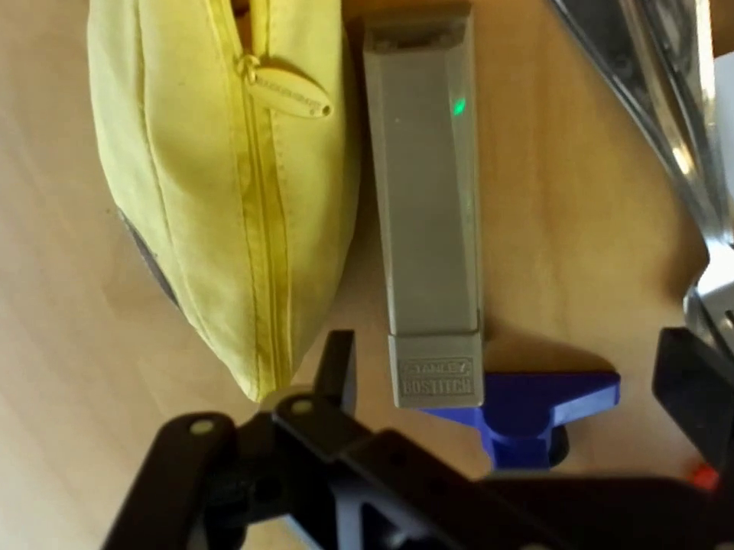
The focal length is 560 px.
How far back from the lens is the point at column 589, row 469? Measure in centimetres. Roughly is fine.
Approximately 29 cm
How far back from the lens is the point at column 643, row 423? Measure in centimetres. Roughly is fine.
Approximately 27 cm
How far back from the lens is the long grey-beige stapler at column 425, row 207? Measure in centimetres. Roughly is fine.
Approximately 18 cm
